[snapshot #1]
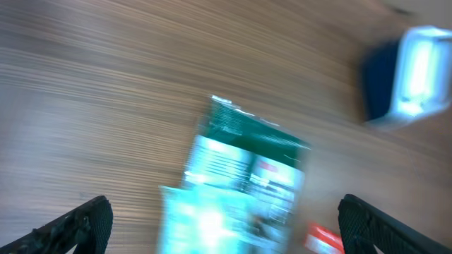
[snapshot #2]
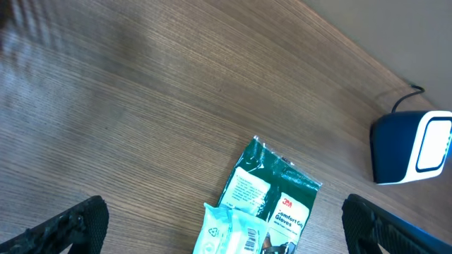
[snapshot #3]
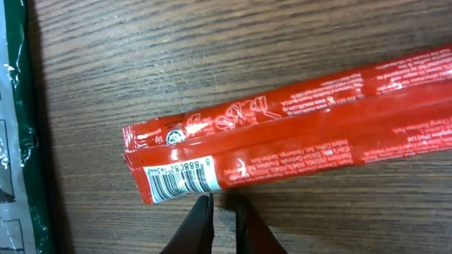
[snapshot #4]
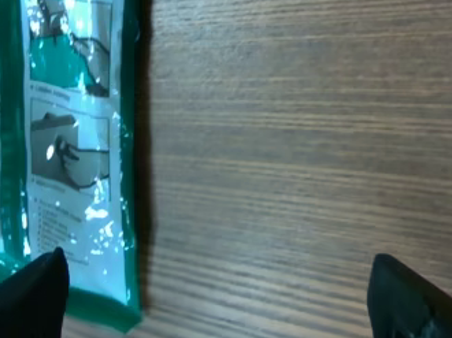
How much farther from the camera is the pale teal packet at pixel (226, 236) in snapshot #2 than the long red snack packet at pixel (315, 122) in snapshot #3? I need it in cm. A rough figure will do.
17
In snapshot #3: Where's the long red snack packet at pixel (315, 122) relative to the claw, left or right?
right
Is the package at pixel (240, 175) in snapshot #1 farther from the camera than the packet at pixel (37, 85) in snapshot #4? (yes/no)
Yes.
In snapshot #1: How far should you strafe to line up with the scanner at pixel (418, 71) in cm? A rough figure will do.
right: 25
